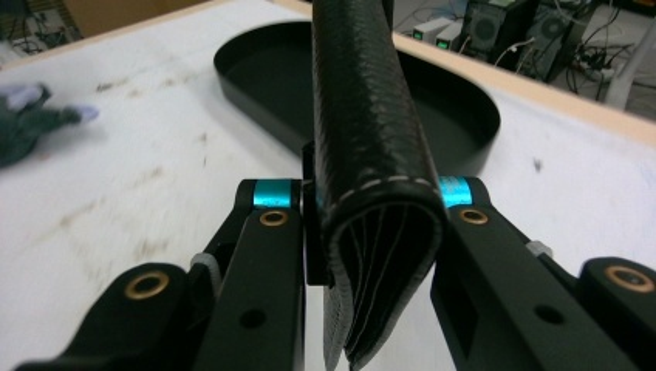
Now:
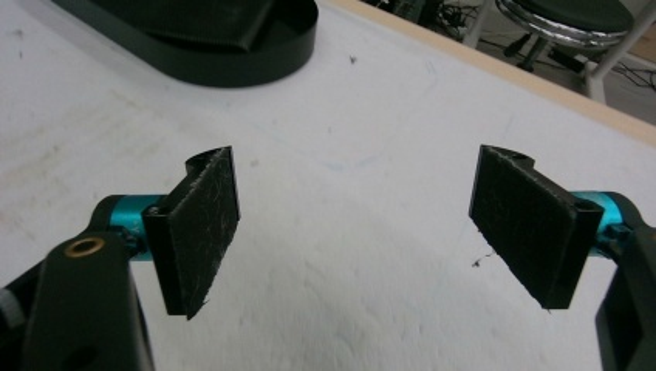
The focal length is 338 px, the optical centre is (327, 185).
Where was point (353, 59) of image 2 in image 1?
[538, 164]
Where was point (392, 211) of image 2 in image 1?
out of view
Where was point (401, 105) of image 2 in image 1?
[620, 236]
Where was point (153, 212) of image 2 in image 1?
on the gripper
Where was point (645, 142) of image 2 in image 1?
out of view
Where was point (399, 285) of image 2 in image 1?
out of view
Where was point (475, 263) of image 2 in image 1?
out of view
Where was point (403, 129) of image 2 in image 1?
hidden
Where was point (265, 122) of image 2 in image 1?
hidden
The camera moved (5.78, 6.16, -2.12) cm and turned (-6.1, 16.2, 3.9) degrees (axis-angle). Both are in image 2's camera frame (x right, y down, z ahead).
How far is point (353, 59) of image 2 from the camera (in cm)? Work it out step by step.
Match in image 1: (538, 164)
Lens distortion: small
Without the rotation = (538, 164) rotated by (6.1, -16.2, -3.9) degrees = (422, 122)
Shift in x = 422 - 353 = 69 px
Pixels from centre = 422 - 327 = 95 px
Depth = (focal length * move right - pixels from centre * move ahead) / shift = (338 * 5.78 - 95 * (-2.12)) / 69 = (1953.64 - (-201.4)) / 69 = 2155.04 / 69 = 31.2 cm
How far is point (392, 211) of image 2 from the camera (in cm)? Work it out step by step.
Match in image 1: out of view, so can't triangulate
Depth ~ 20.7 cm
